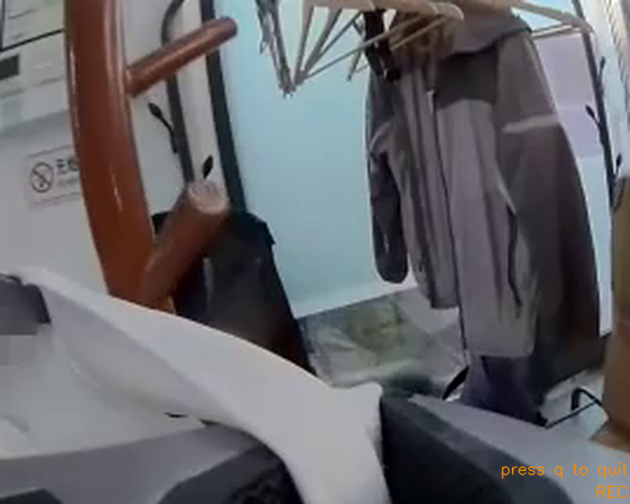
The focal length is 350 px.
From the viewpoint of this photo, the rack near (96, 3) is 151mm away.
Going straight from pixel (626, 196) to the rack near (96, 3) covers 376mm.
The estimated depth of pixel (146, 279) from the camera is 169mm.
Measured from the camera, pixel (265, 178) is 1008mm away.
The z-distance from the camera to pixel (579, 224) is 504mm.
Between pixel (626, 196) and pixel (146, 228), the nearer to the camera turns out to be pixel (146, 228).
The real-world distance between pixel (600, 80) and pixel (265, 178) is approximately 988mm.
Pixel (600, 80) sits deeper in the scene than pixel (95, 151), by 521mm.
